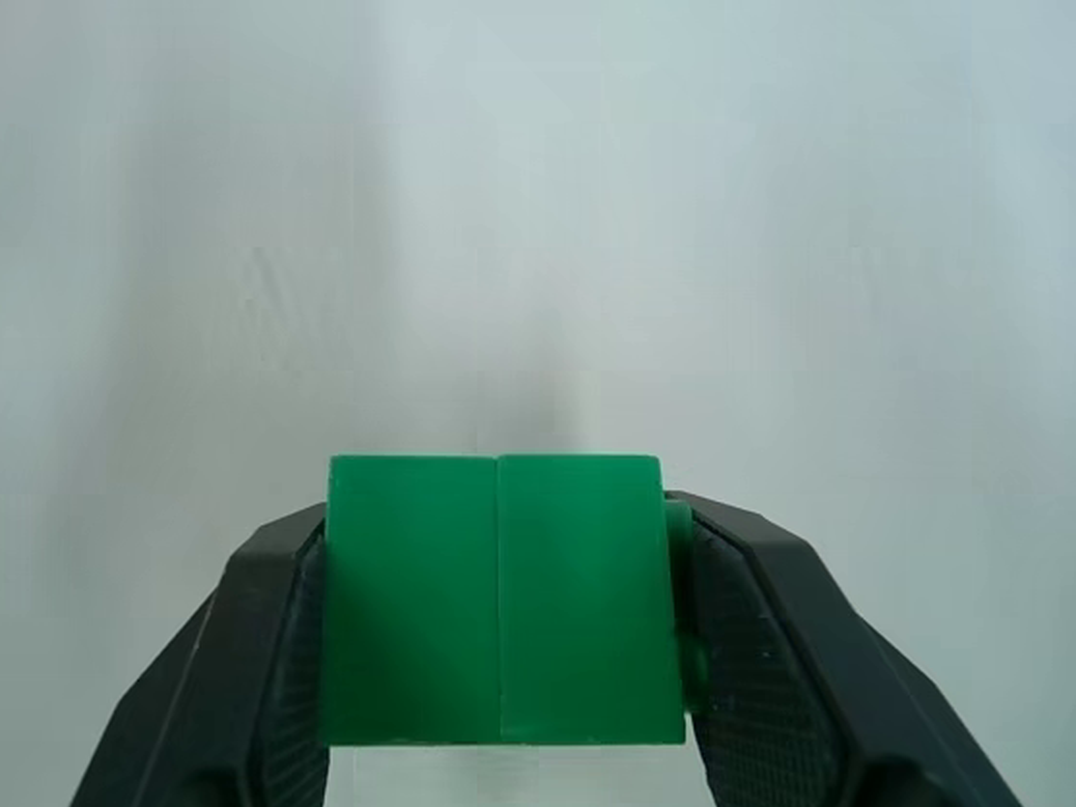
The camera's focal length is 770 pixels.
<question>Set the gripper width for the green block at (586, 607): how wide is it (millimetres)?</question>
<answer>18 millimetres</answer>
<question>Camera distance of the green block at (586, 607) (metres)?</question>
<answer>0.081 metres</answer>
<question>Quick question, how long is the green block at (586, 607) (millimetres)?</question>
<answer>31 millimetres</answer>
